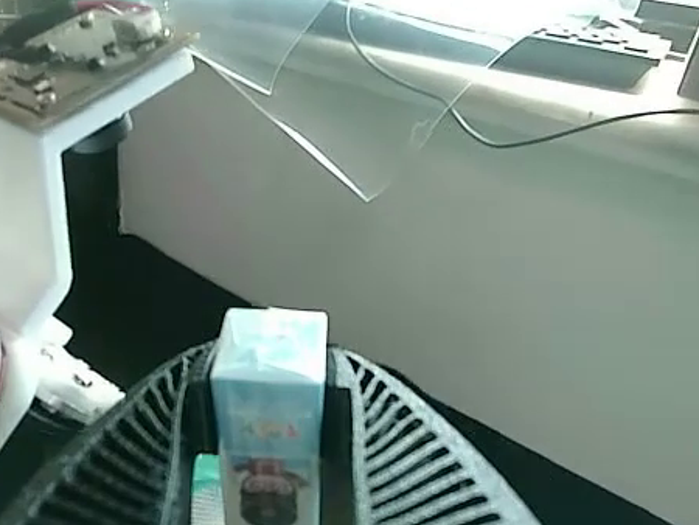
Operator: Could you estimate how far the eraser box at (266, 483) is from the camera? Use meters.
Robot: 0.125
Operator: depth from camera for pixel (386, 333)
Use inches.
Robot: 20.9
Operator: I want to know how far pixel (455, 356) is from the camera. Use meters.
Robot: 0.502
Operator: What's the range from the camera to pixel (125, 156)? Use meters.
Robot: 0.635
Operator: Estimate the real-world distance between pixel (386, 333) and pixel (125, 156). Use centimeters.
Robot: 29.7
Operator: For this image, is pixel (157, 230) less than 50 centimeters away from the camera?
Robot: No.
